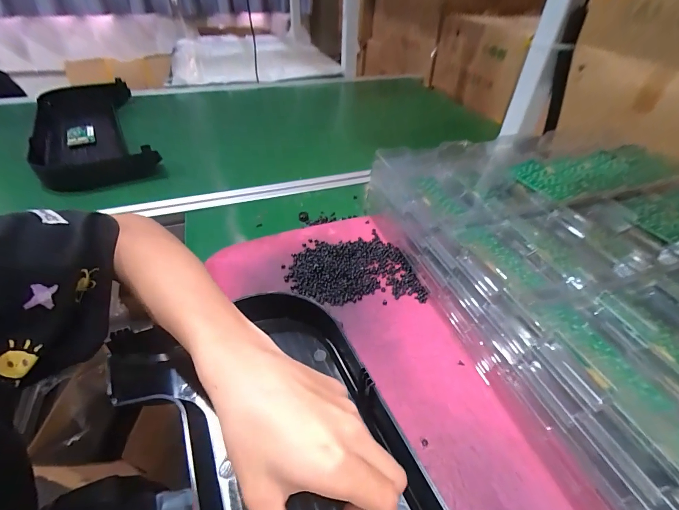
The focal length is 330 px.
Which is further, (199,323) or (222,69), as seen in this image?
(222,69)

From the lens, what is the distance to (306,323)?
0.324m

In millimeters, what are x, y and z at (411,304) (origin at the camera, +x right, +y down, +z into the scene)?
(81, 55, 375)

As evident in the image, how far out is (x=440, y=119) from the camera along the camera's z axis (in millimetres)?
1210

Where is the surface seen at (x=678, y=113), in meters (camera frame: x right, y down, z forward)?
(0.710, -0.296, 0.696)

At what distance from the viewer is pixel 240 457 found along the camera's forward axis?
0.623 ft

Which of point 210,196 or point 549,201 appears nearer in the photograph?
point 549,201

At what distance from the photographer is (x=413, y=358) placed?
1.065 ft

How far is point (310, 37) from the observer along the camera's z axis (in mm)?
1585

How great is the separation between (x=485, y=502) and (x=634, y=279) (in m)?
0.239

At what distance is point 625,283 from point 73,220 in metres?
0.502

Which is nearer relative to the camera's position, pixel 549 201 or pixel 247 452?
pixel 247 452

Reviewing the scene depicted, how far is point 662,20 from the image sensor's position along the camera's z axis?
657mm

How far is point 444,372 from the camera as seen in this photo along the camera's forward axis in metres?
0.315

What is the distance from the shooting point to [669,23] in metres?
0.656

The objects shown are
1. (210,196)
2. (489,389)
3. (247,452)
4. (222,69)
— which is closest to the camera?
(247,452)

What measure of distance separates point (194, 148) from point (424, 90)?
0.865 m

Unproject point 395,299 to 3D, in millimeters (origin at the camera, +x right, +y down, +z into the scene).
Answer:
(64, 50, 379)

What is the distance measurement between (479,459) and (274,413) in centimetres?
17.4

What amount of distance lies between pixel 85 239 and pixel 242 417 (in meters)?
0.224

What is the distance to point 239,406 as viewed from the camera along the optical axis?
0.197 meters

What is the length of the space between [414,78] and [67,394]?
4.351 feet

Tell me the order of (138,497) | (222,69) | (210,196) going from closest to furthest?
(138,497) < (210,196) < (222,69)
